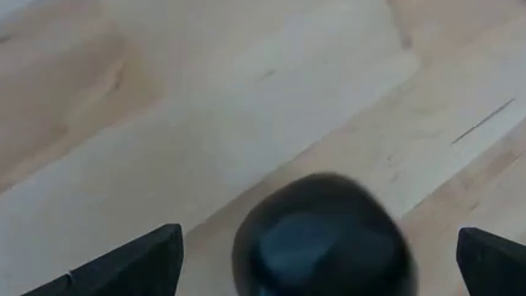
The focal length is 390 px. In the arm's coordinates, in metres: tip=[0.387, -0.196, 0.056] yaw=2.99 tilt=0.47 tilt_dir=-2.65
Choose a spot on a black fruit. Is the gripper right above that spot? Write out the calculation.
Black fruit: at (324, 268)
Spot straight below the gripper: (322, 242)
Gap right in the picture ≈ -0.003 m
Gap up in the picture ≈ -0.006 m
Picture right, in the arm's axes = (cos(yaw), sin(yaw)) = (cos(2.99), sin(2.99)) = (-0.989, 0.151)
Picture up, in the arm's axes = (-sin(yaw), cos(yaw)) = (-0.151, -0.989)
Move = gap right × picture right + gap up × picture up = -0.003 × (-0.989, 0.151) + (-0.006) × (-0.151, -0.989) = (0.004, 0.005) m
Target = tip + move = (0.387, -0.196) + (0.004, 0.005) = (0.391, -0.191) m
Length of the move = √(0.004² + 0.005²) = 0.006 m
Lined up (within 0.02 m)? 0.006 < 0.02, so yes
